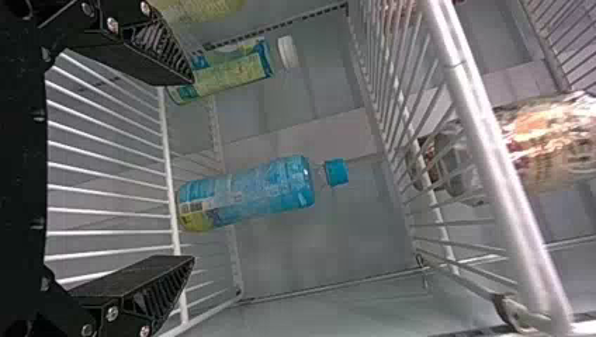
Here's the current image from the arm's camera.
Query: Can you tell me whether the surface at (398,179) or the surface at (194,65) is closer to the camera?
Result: the surface at (194,65)
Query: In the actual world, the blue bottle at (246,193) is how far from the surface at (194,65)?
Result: 0.188 m
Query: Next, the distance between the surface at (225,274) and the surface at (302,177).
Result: 0.250 m
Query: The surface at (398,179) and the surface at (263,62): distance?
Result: 0.261 m
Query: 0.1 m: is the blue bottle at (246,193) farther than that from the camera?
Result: yes
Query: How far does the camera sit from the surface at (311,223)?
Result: 0.513 m
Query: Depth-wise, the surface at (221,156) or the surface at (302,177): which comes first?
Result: the surface at (302,177)
